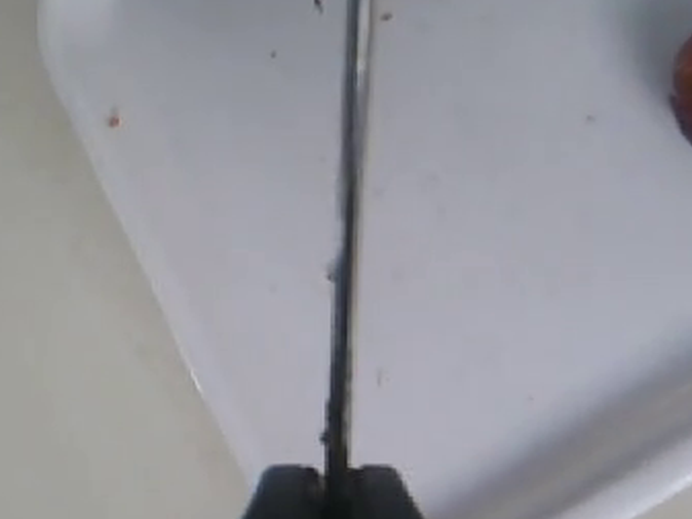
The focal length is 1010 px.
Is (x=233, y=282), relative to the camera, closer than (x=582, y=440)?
No

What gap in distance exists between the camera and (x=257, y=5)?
238 mm

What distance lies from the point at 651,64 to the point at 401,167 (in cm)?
5.4

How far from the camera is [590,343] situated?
189mm

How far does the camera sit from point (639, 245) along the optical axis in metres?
0.187

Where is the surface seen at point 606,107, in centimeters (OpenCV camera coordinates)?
(4.9, -2.9, 19.2)

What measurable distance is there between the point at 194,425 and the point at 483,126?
9.6 cm

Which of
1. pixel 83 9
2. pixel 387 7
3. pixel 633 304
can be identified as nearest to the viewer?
pixel 633 304

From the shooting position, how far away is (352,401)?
213 millimetres

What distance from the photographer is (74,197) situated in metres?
0.263

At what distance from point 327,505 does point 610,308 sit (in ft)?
0.325

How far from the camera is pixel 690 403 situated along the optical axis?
17.7cm

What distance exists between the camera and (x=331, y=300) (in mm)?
219

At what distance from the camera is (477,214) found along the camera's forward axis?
20.4 centimetres

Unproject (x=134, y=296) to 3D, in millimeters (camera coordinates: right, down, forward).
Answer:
(-52, 9, 249)

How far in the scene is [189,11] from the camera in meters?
0.248

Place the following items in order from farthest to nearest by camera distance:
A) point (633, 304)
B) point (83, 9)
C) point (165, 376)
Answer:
point (83, 9)
point (165, 376)
point (633, 304)

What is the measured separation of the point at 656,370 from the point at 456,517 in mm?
48

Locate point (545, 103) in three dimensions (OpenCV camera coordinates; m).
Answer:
(0.039, -0.031, 0.199)

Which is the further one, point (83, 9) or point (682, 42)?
point (83, 9)

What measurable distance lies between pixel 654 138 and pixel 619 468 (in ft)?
0.197

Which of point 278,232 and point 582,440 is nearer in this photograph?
point 582,440

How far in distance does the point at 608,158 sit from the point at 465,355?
47 mm
